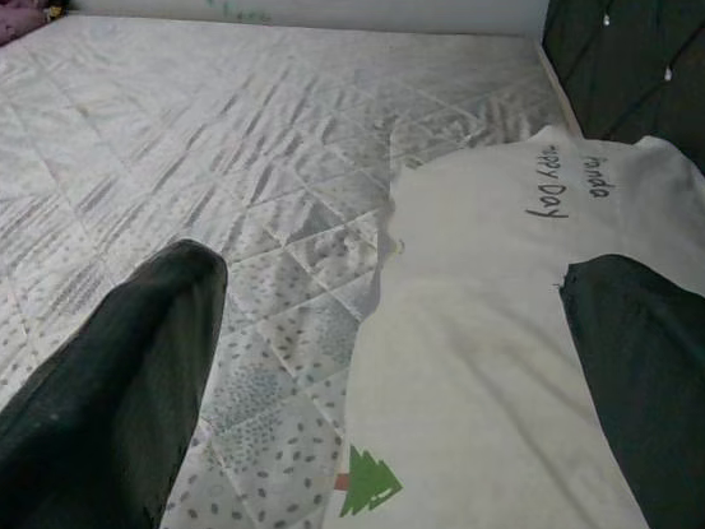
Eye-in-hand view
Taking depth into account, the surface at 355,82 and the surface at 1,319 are 76.3 cm apart.
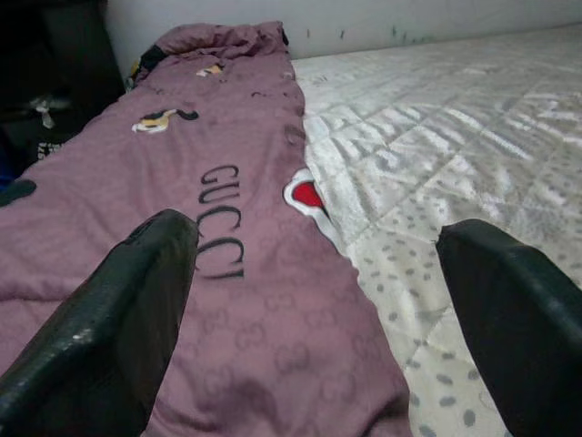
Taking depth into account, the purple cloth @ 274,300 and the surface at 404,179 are 26.2 cm apart.
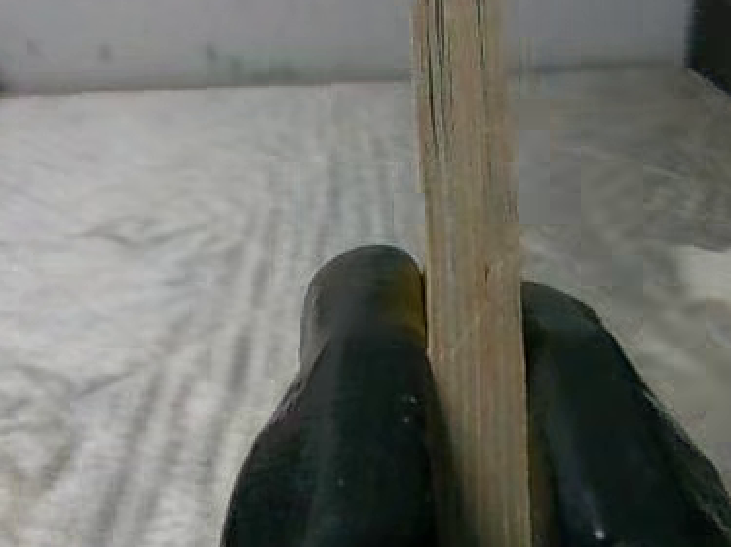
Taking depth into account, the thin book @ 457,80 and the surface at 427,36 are 0.8 cm apart.
